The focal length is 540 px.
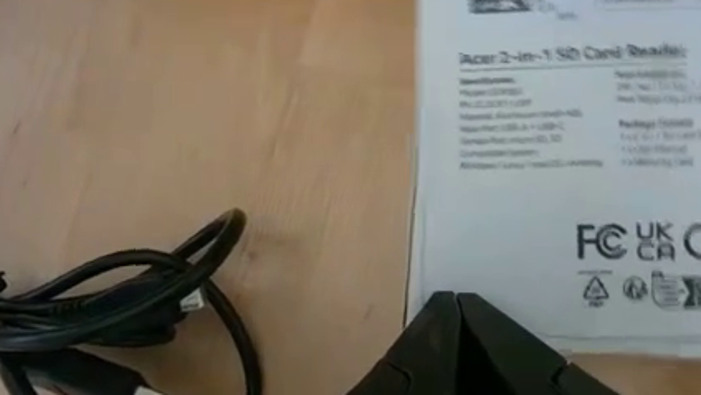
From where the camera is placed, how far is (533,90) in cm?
12.3

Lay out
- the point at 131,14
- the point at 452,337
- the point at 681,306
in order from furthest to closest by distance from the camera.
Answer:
the point at 131,14
the point at 681,306
the point at 452,337

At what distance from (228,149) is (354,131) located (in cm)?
3.2

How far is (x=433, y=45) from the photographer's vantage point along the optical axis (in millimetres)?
131

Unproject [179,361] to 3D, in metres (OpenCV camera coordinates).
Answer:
(-0.040, 0.039, 0.127)

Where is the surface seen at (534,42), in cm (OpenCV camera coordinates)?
(4.4, -3.7, 12.6)

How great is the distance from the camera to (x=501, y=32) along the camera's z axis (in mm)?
128

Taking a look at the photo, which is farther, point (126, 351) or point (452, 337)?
point (126, 351)

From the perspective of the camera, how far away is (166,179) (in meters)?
0.14

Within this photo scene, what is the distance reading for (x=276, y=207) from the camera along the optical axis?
0.13 meters

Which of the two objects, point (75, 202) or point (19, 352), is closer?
point (19, 352)

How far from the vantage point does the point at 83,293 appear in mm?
135

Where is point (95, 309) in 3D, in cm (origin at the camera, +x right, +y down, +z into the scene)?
(-5.4, 2.4, 11.5)

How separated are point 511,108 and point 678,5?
0.05m

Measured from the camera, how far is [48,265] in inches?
5.49

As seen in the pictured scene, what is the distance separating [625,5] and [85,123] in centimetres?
13.9

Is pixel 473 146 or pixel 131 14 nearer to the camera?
pixel 473 146

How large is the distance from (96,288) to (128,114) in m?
0.04

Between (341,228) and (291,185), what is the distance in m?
0.02

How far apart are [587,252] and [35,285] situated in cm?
13.4

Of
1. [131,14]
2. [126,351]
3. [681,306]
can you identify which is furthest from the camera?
[131,14]

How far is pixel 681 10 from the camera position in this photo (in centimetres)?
12.1

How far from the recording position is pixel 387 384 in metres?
0.07
